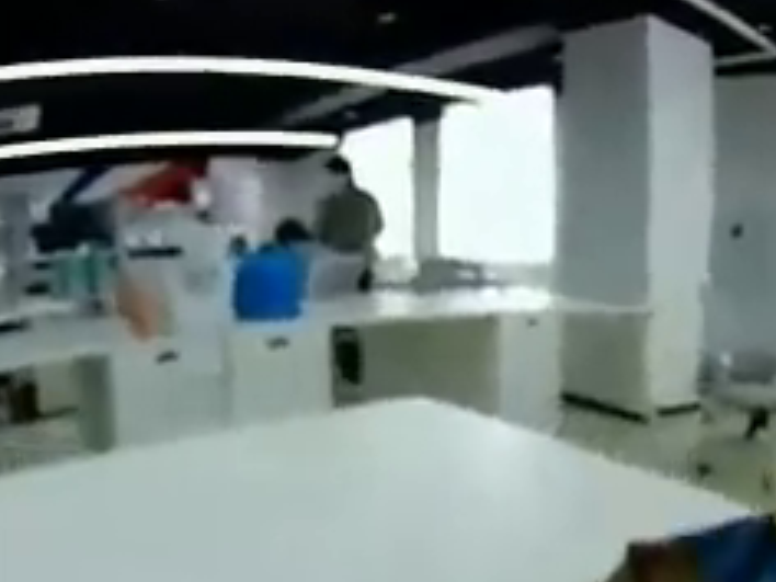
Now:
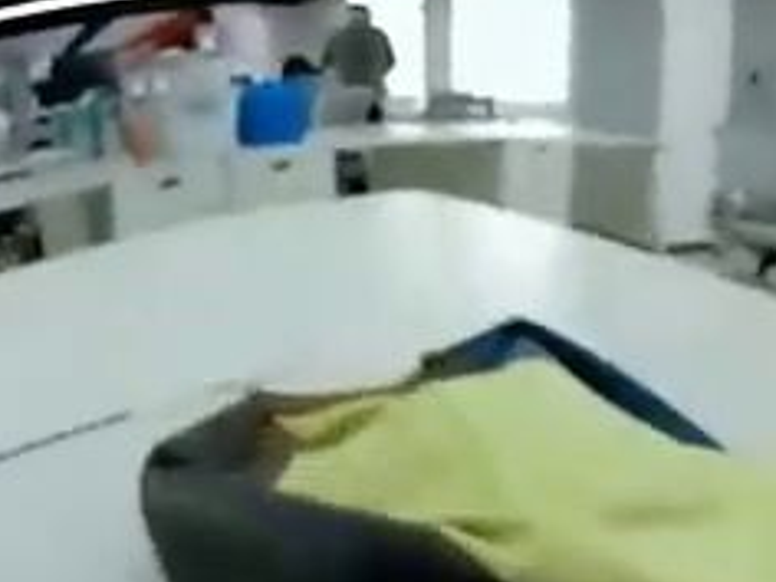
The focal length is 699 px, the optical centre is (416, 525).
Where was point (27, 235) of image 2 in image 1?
[22, 386]
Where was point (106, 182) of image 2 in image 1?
[104, 351]
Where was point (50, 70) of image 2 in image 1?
[49, 214]
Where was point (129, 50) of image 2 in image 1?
[127, 201]
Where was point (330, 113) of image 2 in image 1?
[323, 284]
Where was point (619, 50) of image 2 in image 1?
[606, 213]
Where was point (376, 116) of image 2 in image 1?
[367, 284]
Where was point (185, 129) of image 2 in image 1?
[183, 303]
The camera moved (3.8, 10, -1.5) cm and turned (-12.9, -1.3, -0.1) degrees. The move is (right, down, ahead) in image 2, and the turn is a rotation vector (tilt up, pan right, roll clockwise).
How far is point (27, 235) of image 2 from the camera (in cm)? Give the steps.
Match in image 1: (22, 386)
Lens distortion: too large to triangulate
Depth by eye ≈ 374.0 cm
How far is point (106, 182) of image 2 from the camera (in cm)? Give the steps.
Match in image 1: (104, 351)
Lens distortion: too large to triangulate
Depth by eye ≈ 188.8 cm
